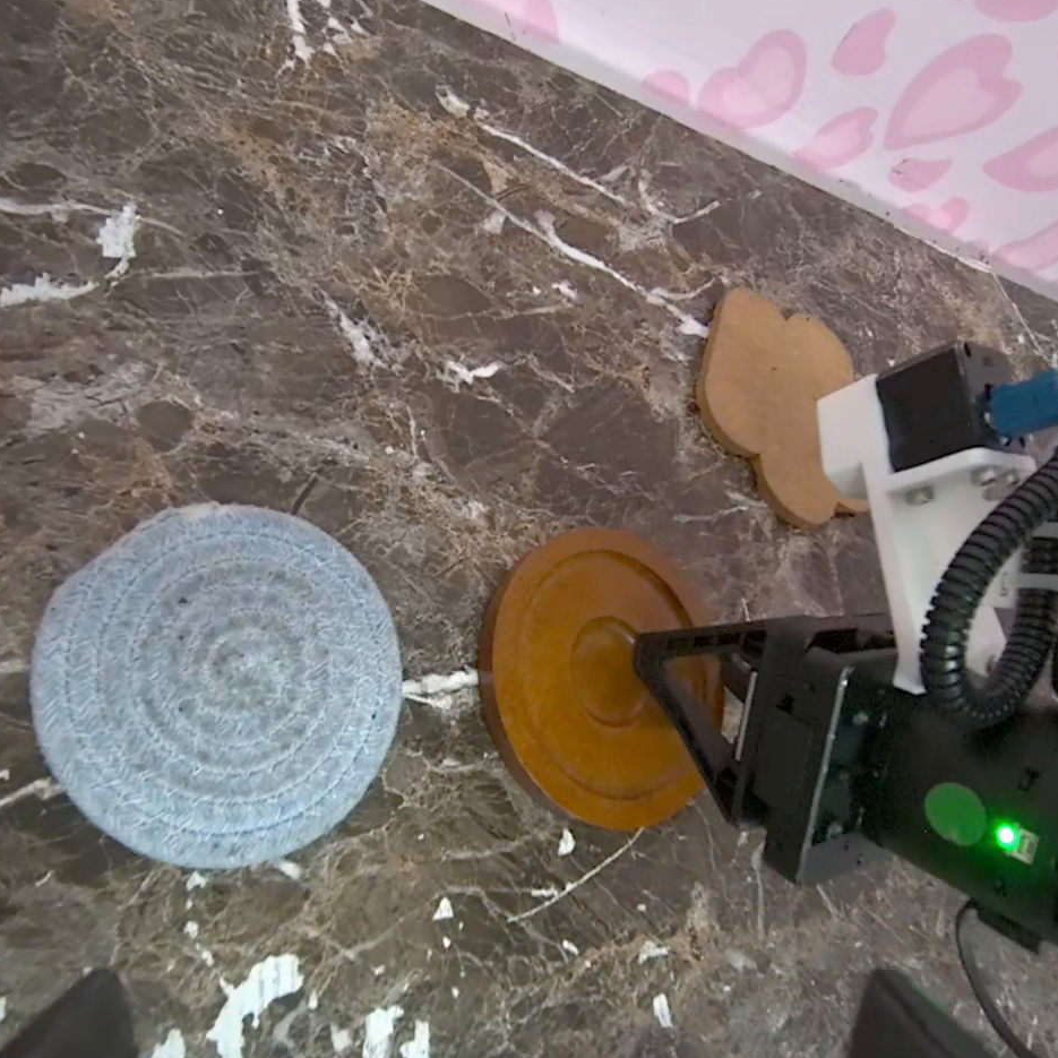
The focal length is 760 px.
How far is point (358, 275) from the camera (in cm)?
29.7
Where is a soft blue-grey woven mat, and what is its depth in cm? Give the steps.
Position in the image: (215, 684)
Edges: (114, 541), (327, 834)
Size in pixels = √((327 - 114)² + (834 - 541)²) = 362 px
True size ≈ 10.5 cm
Depth = focal length · true size / size in pixels = 760 · 10.5 / 362 = 22.0 cm
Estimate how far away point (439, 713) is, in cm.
26.8
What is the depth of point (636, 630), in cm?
30.2
